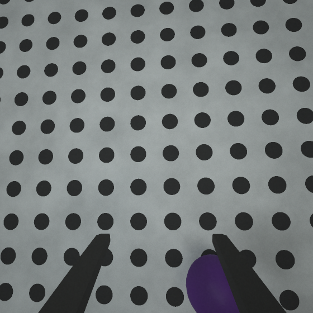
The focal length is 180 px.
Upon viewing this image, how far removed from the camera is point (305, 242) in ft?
0.669

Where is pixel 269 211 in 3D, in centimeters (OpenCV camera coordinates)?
(13.3, 6.4, 21.1)

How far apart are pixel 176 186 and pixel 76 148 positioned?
0.141m

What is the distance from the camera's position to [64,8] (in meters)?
0.269

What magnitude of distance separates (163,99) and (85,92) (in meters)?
0.109

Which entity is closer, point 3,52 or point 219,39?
point 219,39

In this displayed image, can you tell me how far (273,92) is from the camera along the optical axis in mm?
229

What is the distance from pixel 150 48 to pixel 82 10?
123mm

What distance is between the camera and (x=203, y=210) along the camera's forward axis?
217 mm

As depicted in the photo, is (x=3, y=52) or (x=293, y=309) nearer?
(x=293, y=309)

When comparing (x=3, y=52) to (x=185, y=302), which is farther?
(x=3, y=52)

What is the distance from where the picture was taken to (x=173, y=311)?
0.673ft

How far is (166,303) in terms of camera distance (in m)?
0.207

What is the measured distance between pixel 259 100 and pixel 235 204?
135 millimetres

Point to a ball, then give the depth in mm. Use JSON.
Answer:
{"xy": [209, 287], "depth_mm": 158}

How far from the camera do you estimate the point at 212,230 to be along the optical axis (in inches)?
8.39

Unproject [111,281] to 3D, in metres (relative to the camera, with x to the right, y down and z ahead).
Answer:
(-0.054, 0.149, 0.214)

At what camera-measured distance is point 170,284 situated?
20.9 cm
